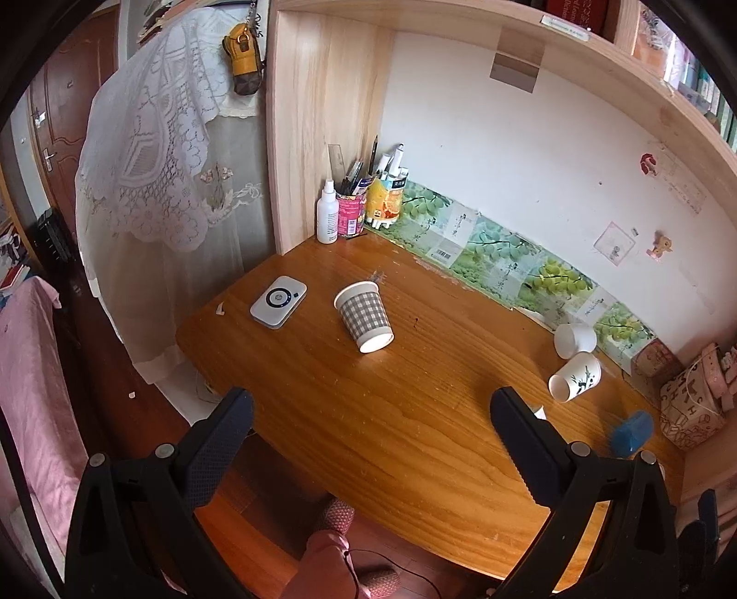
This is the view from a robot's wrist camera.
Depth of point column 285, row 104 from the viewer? 32.1 centimetres
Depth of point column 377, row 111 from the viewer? 49.2 centimetres
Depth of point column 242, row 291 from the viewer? 46.2 centimetres
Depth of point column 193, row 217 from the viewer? 35.9 centimetres
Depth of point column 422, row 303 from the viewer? 49.4 centimetres
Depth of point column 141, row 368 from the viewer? 46.6 centimetres
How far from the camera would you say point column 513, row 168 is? 44.0 centimetres
